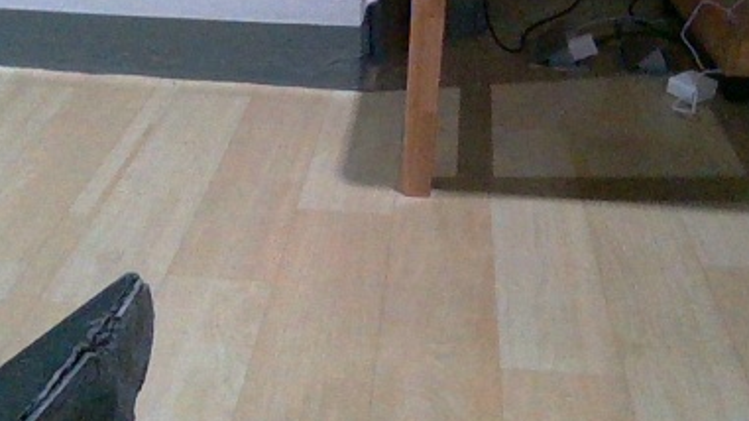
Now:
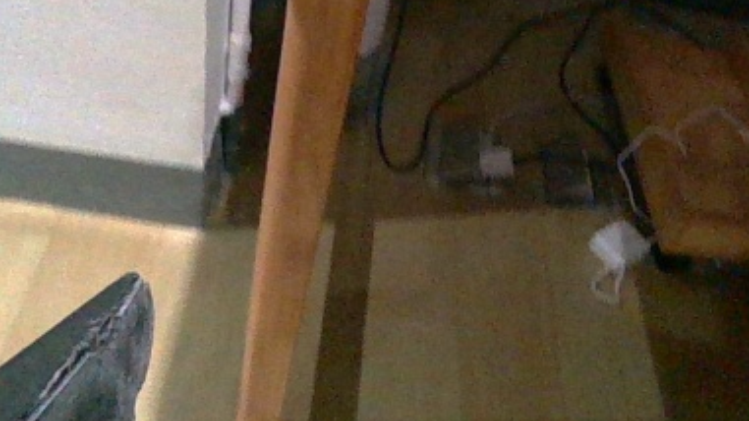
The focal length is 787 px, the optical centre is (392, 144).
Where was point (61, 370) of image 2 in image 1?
on the gripper
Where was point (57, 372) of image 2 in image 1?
on the gripper
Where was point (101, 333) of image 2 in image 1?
on the gripper
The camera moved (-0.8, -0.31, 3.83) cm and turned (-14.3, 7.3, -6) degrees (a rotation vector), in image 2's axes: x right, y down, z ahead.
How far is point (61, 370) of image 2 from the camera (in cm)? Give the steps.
Match in image 1: it moves with the camera, so can't triangulate
Estimated depth ≈ 7.9 cm
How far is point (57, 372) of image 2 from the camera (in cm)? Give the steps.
Match in image 1: it moves with the camera, so can't triangulate
Estimated depth ≈ 7.8 cm
